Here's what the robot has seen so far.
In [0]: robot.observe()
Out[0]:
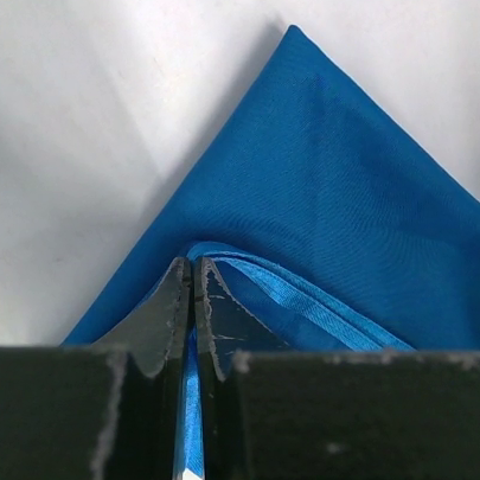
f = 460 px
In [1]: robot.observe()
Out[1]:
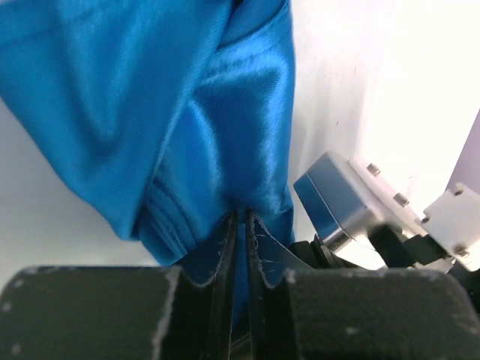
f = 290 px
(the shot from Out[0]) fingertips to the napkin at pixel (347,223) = 7.7 cm.
